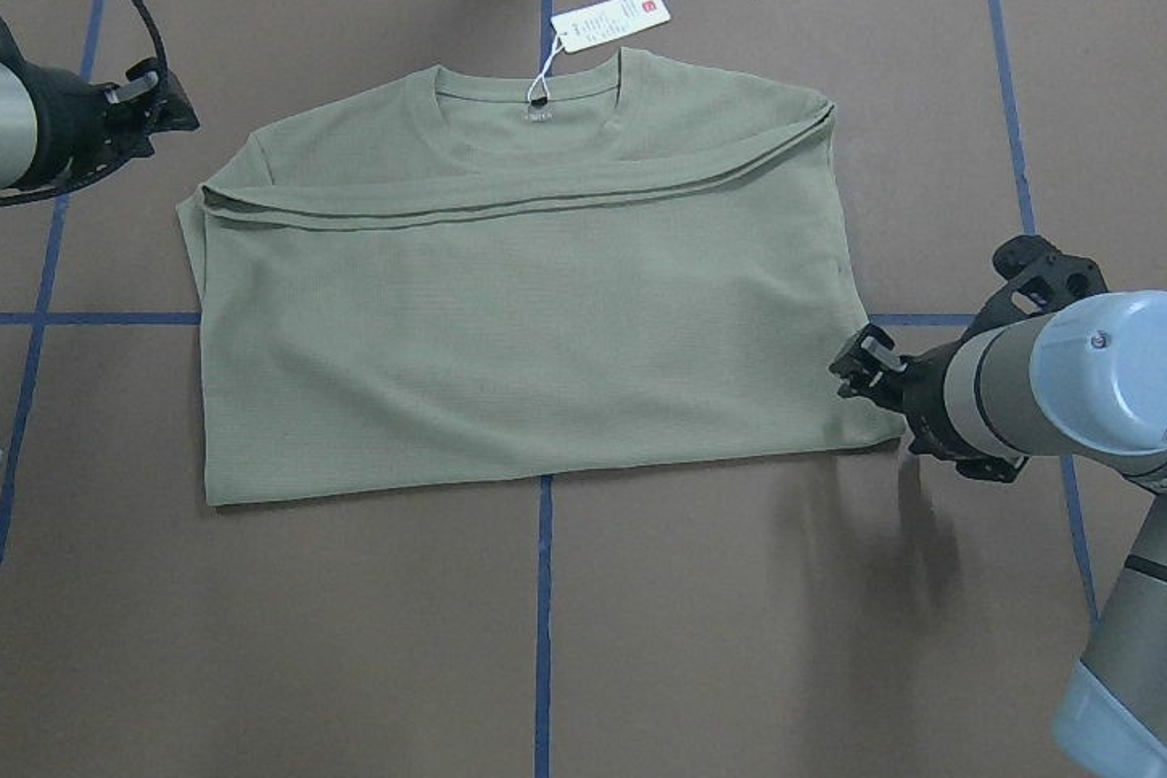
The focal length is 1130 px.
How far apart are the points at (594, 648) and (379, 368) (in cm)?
26.8
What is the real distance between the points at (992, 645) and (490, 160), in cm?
54.9
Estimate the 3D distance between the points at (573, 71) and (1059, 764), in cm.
67.6
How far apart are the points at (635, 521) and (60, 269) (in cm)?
50.4
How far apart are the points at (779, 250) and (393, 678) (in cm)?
44.8
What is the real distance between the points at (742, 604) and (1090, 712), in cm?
28.3
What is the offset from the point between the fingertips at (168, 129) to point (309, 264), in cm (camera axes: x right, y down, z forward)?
9.0, 8.9, 6.2
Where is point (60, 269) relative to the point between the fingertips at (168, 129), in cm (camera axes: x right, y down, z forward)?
-11.5, 9.0, 7.8
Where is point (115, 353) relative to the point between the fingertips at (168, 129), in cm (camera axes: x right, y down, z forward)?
-6.3, 15.9, 5.9
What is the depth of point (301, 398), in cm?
86.2
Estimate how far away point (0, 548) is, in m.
0.83
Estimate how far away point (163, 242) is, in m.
0.92
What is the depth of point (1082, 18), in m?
1.02
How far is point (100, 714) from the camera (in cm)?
78.7
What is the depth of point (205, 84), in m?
0.98
